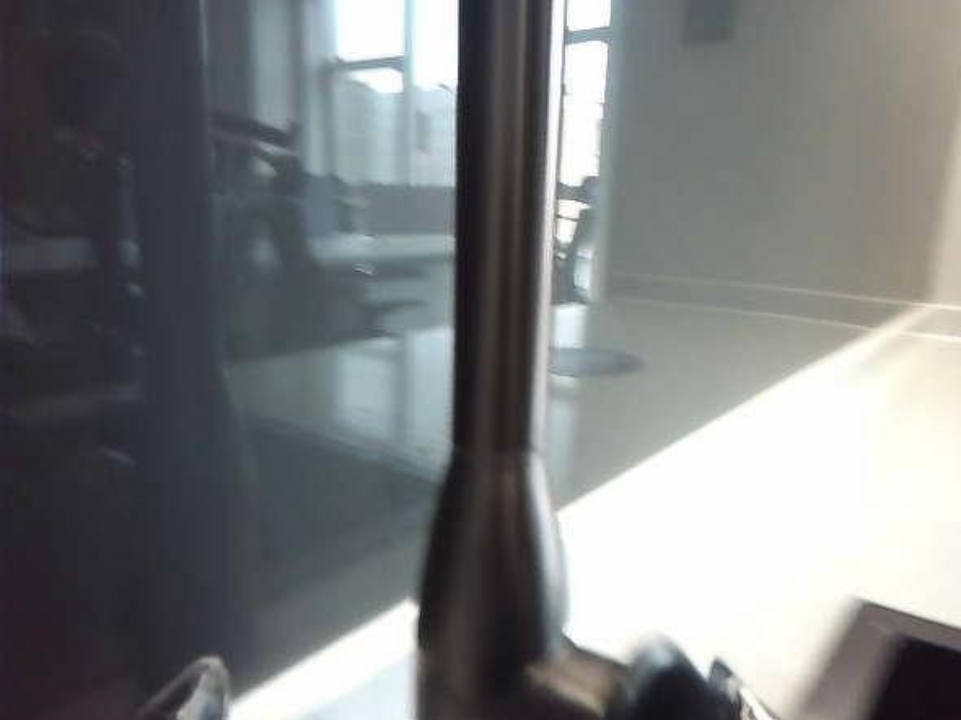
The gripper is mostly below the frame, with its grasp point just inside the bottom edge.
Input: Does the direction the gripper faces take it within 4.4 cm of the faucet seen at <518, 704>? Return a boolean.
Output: False
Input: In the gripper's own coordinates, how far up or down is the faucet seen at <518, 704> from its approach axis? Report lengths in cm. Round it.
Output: 7 cm down.
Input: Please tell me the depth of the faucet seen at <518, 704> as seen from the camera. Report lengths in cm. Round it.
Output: About 18 cm.
